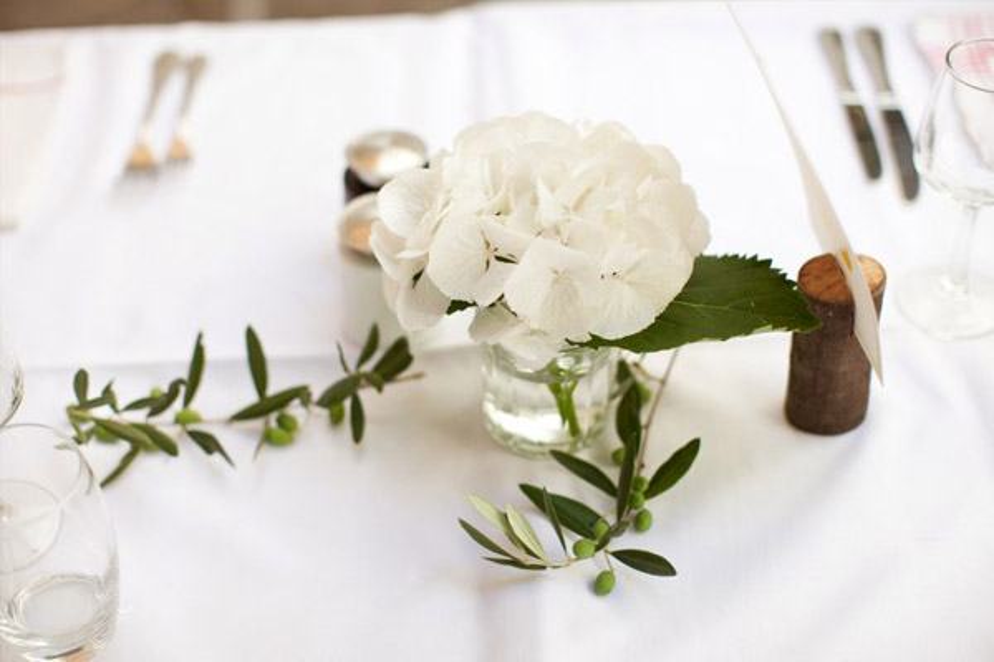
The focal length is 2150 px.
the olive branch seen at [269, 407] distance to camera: 129.3 centimetres
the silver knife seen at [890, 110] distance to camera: 150.0 centimetres
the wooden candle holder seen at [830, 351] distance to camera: 123.7 centimetres
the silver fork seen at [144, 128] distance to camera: 154.0 centimetres
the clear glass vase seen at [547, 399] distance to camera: 125.5 centimetres
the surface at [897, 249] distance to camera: 141.0 centimetres
